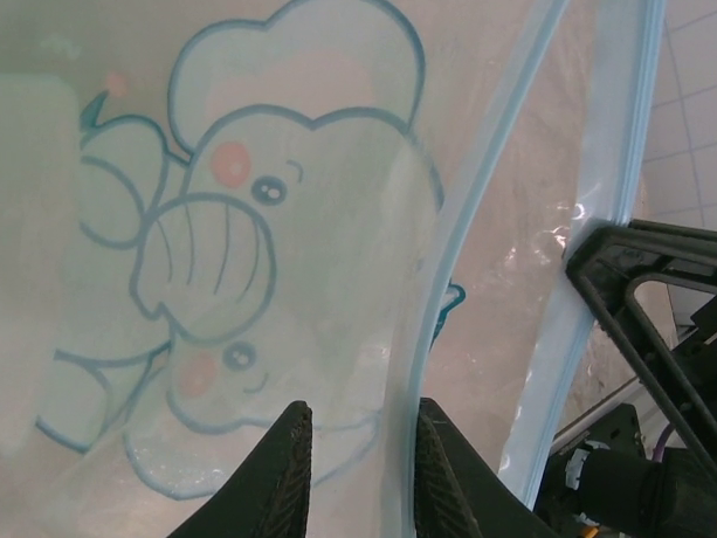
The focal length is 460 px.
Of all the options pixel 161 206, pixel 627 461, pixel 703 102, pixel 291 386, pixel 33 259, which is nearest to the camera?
pixel 33 259

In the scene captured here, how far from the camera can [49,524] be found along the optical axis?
208mm

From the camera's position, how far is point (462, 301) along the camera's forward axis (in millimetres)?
358

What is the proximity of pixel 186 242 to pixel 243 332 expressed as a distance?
0.060m

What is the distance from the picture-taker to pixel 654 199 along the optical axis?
0.594 m

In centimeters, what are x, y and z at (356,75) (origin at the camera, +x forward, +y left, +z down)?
(32.2, 0.2, -13.6)

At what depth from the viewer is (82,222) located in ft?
0.741

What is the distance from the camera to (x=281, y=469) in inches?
2.60

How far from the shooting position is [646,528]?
337mm

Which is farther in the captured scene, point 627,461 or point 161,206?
point 627,461

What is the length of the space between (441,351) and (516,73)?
0.873 feet

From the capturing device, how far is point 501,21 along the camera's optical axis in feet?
1.347

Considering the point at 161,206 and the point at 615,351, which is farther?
the point at 615,351

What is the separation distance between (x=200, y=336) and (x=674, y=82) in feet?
2.013

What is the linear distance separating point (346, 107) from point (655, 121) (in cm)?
46.7

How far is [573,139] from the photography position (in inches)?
18.16

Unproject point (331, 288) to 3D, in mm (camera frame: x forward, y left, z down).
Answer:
(298, 17, 12)

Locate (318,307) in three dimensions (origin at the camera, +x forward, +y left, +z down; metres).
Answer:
(0.292, 0.025, 0.024)

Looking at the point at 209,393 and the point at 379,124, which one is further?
the point at 379,124

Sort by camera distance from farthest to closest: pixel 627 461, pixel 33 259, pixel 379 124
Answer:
pixel 627 461 → pixel 379 124 → pixel 33 259

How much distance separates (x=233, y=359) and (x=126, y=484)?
0.259ft

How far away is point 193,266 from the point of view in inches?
9.95

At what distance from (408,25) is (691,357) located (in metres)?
0.310
